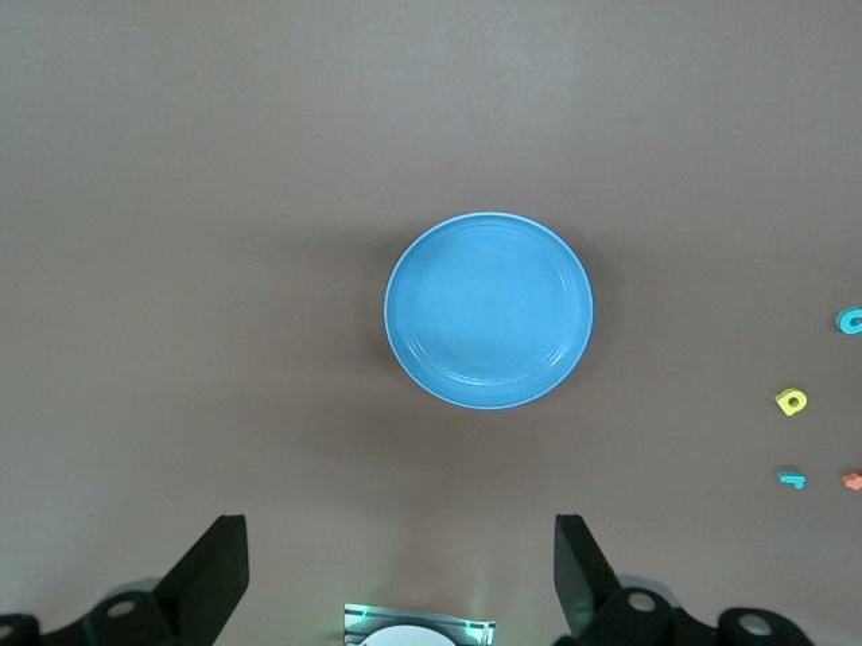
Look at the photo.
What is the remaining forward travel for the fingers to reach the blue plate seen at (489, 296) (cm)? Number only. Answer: 35.3
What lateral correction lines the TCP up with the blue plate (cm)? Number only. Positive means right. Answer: 6.3
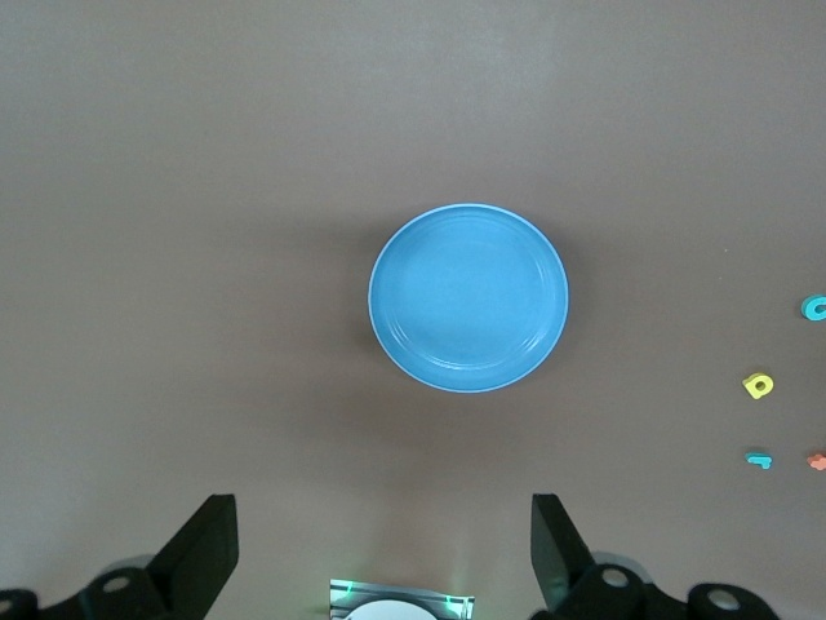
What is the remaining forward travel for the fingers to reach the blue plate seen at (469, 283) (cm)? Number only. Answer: 35.2
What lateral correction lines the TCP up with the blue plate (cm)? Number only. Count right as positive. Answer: 6.3
